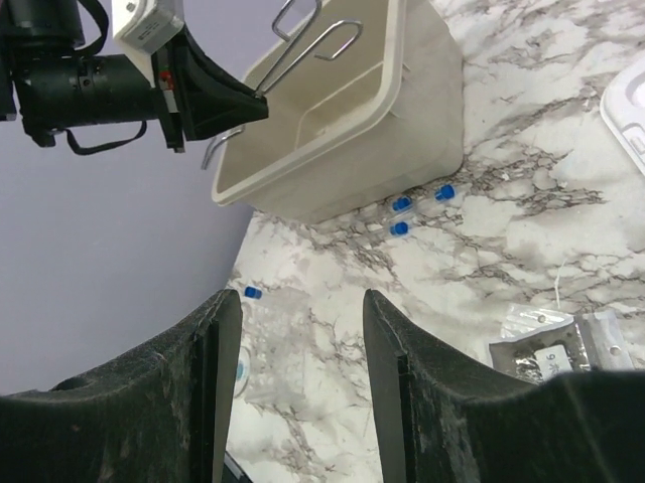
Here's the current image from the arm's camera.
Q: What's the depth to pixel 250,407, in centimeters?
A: About 57.9 centimeters
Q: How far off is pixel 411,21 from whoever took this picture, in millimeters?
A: About 398 millimeters
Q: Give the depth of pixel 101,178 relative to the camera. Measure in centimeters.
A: About 66.6 centimeters
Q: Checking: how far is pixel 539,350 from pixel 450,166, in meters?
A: About 0.199 meters
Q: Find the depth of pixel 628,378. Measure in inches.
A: About 1.3 inches
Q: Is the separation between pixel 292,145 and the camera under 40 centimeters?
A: No
